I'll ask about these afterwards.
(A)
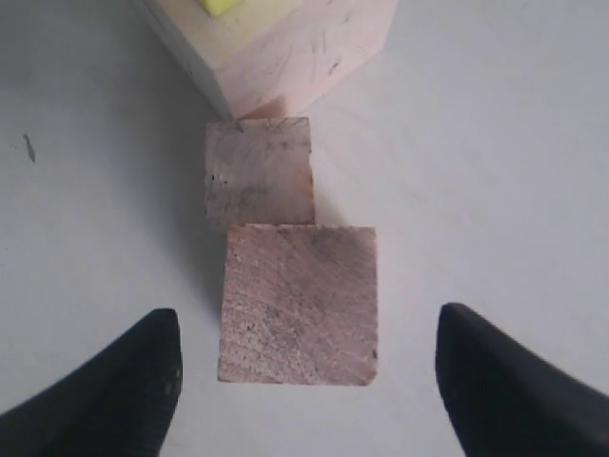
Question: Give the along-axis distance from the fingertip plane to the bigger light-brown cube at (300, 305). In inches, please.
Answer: 1.0

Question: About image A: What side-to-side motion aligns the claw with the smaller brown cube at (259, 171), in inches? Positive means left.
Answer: +0.6

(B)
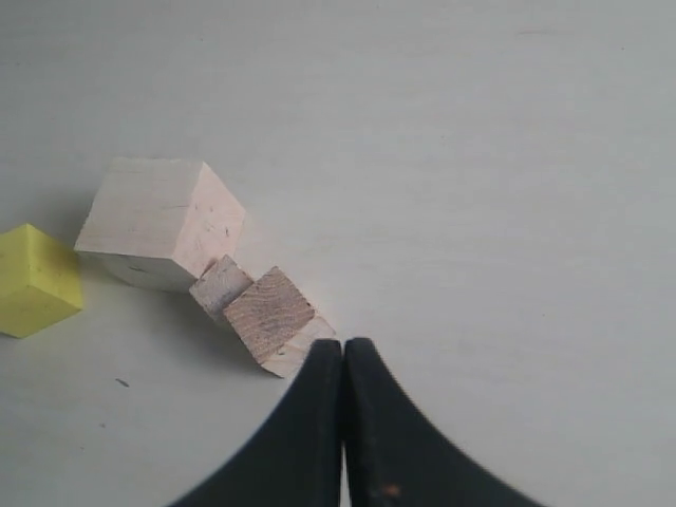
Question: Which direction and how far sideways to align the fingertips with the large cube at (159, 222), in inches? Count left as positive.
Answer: +4.8

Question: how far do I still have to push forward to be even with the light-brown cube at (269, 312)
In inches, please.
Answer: 8.0

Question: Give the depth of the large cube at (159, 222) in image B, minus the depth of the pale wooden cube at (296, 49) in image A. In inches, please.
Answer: 8.2

